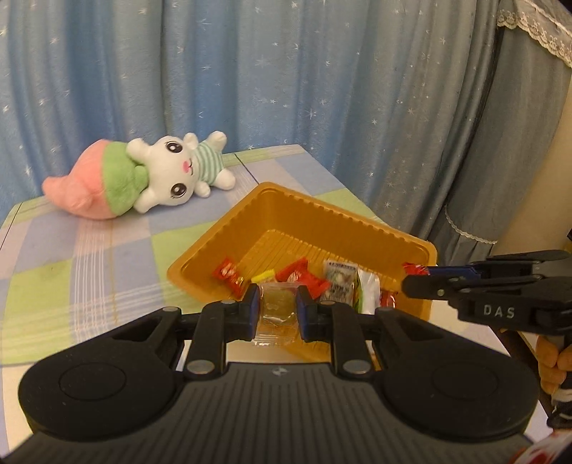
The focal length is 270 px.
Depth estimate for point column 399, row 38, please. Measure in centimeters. Close to 59.6 centimeters.
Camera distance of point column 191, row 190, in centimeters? Somewhere near 45.3 centimeters.
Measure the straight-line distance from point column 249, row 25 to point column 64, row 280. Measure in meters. Straight line: 0.638 meters.
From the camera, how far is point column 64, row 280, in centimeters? 30.6 centimeters from the camera.
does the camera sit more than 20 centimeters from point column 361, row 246 yes
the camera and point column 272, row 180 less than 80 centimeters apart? yes
